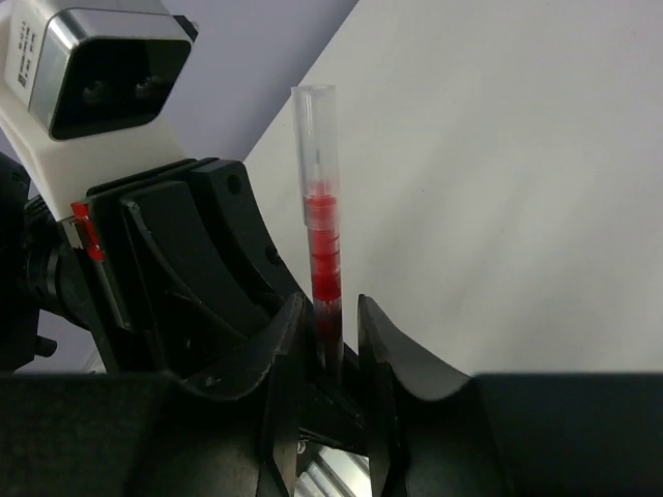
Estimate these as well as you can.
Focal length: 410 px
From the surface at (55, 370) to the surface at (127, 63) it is 26.3 in.
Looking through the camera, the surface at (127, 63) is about 4.7 in away.
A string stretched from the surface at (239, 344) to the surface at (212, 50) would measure 21.4 in.
